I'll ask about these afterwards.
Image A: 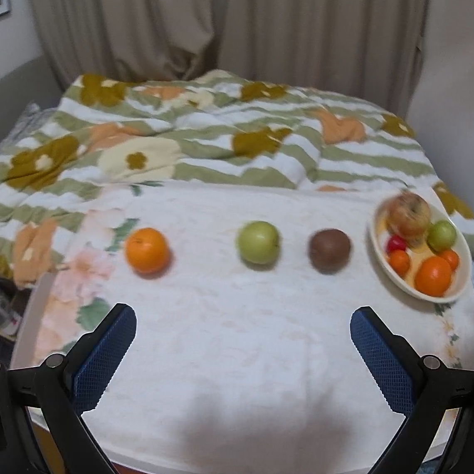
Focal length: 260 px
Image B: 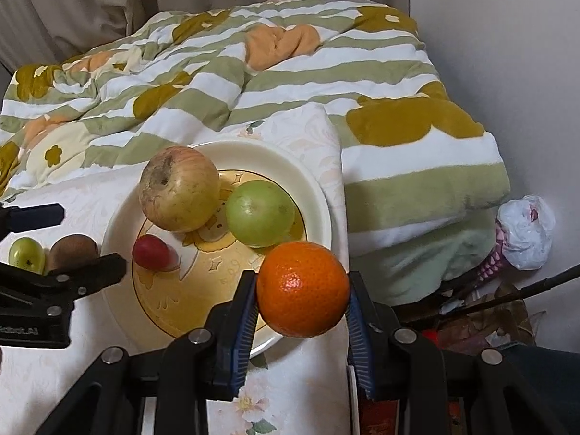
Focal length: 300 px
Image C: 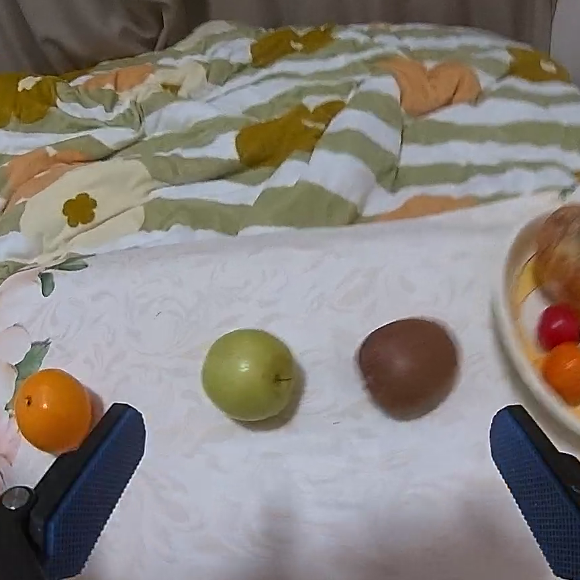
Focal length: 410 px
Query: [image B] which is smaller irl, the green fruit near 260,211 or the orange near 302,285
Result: The orange.
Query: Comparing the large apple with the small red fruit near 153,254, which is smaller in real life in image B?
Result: The small red fruit.
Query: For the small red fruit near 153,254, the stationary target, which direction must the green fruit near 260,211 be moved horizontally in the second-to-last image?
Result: Left.
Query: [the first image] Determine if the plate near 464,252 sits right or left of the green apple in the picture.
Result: Right.
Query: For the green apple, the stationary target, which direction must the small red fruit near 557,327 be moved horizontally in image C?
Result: Left.
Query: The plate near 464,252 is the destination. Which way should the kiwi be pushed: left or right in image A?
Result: Right.
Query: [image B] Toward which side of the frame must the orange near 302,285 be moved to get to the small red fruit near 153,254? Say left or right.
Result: Left.
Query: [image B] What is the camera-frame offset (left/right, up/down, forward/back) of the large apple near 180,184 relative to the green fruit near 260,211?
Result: Left: 62 mm, up: 19 mm and forward: 2 mm.
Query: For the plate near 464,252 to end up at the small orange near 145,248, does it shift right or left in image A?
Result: Left.
